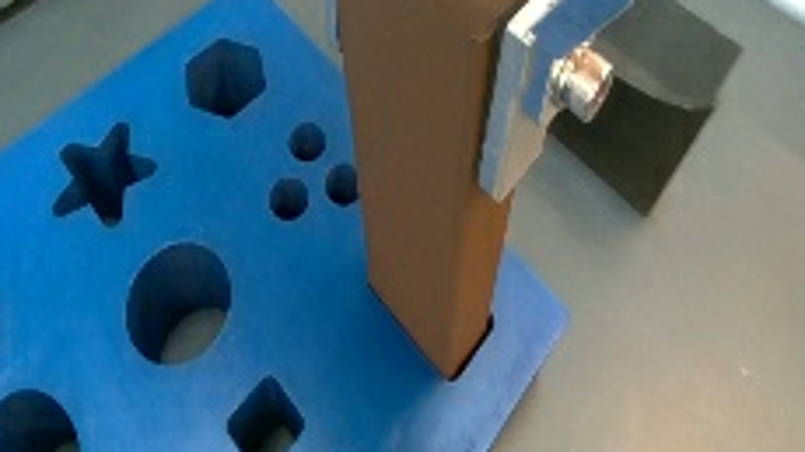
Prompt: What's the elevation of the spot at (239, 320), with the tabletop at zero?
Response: 5.0 centimetres

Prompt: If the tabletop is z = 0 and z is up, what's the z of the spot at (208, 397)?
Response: 4.9 centimetres

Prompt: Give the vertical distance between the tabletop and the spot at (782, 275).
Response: 0.0 centimetres

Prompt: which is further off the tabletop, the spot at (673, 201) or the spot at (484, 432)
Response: the spot at (484, 432)

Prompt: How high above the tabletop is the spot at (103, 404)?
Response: 5.0 centimetres

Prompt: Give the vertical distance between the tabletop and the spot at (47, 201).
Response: 5.0 centimetres

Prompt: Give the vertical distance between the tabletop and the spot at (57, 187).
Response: 5.0 centimetres

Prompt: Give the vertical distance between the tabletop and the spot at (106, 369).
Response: 5.0 centimetres

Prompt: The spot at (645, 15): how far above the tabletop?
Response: 2.2 centimetres

